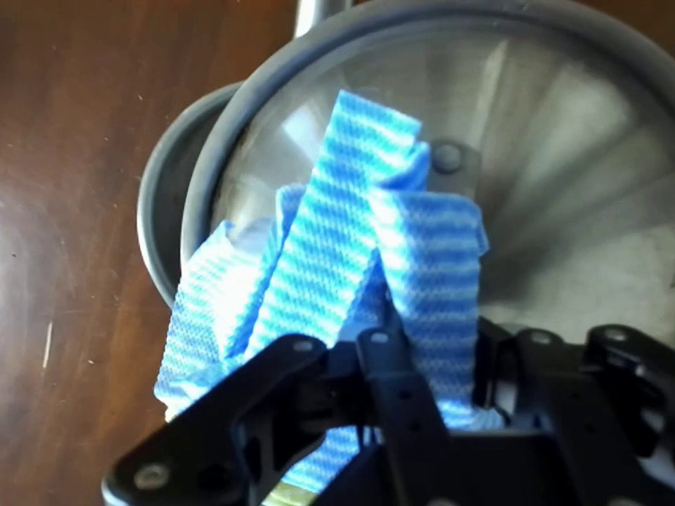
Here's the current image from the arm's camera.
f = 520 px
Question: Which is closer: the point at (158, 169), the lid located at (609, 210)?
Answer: the lid located at (609, 210)

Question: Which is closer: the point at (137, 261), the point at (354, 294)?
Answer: the point at (354, 294)

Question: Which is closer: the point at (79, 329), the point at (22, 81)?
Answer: the point at (22, 81)

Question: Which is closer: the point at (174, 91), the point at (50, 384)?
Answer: the point at (174, 91)

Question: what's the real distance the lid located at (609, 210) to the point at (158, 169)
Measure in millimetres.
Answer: 216 millimetres

